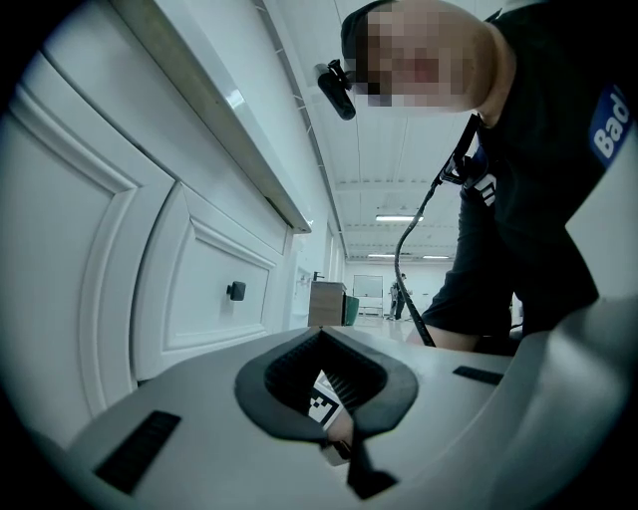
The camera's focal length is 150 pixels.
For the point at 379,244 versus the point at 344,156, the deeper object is the point at 379,244.
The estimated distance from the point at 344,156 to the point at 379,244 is 4.08 m.
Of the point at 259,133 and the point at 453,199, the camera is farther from the point at 453,199.
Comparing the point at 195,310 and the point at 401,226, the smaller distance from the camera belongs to the point at 195,310.
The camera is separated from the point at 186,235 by 0.14 m.
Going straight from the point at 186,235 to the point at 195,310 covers 0.09 m.
